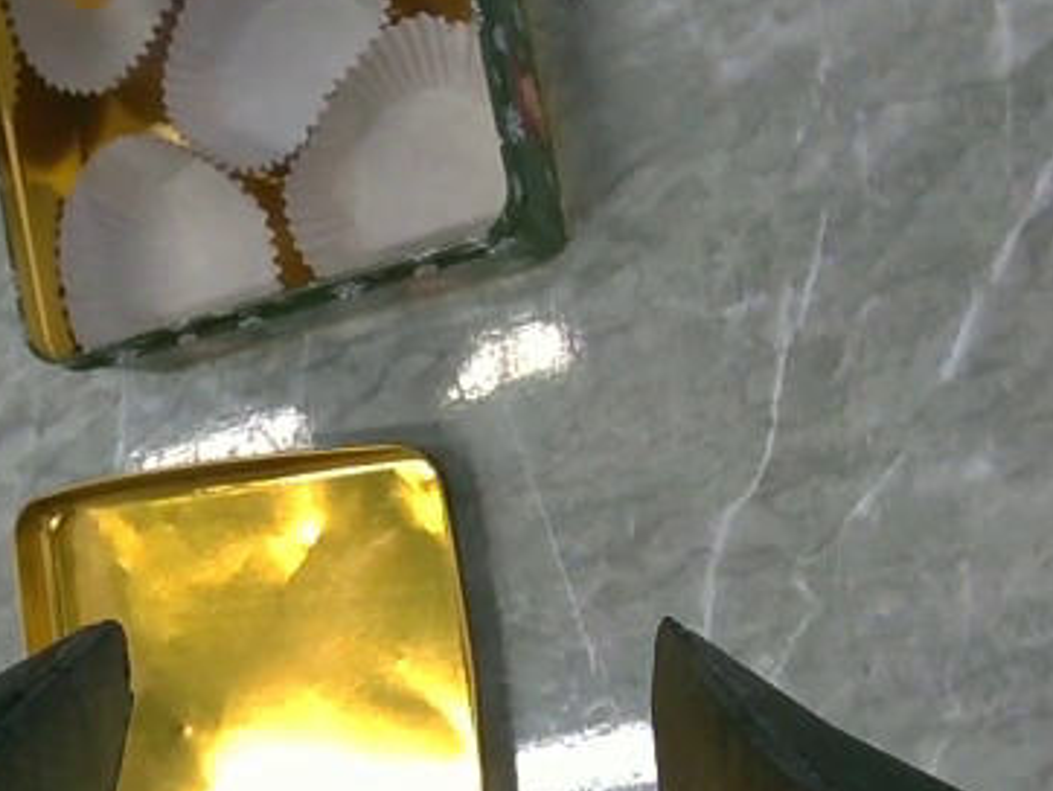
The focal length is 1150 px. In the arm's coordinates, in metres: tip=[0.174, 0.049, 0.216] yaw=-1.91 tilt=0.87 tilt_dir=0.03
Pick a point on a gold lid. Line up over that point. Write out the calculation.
Gold lid: at (257, 725)
Spot straight below the gripper: (690, 524)
Gap right in the image ~ -0.149 m
Gap up in the image ~ -0.077 m
Image right, in the arm's axes = (cos(yaw), sin(yaw)) = (cos(-1.91), sin(-1.91)) = (-0.333, -0.943)
Image up, in the arm's axes = (-sin(yaw), cos(yaw)) = (0.943, -0.333)
Move = gap right * image right + gap up * image up = -0.149 * (-0.333, -0.943) + (-0.077) * (0.943, -0.333) = (-0.023, 0.166) m
Target = tip + move = (0.174, 0.049) + (-0.023, 0.166) = (0.151, 0.215) m
Length of the move = sqrt((-0.023)**2 + 0.166**2) = 0.168 m
Already lined up (within 0.02 m)? 0.168 >= 0.02, so no
